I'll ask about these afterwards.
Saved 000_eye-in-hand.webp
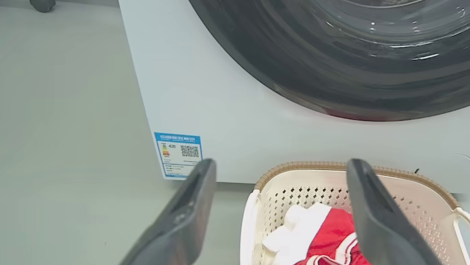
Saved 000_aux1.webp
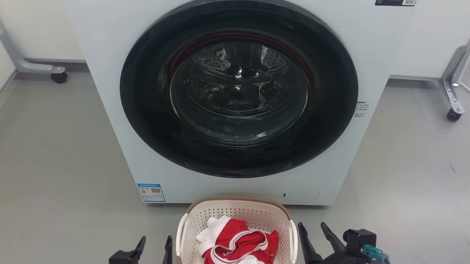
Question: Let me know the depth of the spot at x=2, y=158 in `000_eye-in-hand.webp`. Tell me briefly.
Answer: 0.685 m, roughly.

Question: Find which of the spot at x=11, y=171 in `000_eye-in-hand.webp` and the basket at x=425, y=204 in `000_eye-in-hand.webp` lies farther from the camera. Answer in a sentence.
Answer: The spot at x=11, y=171 in `000_eye-in-hand.webp` sits farther back.

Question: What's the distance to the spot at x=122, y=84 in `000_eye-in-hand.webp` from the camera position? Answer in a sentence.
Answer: It's roughly 0.876 m from the lens.

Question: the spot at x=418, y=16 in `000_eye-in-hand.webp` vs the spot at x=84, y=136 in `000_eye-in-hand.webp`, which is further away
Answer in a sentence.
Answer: I think the spot at x=84, y=136 in `000_eye-in-hand.webp`.

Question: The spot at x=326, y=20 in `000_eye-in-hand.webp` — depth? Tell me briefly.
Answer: 0.370 m or so.

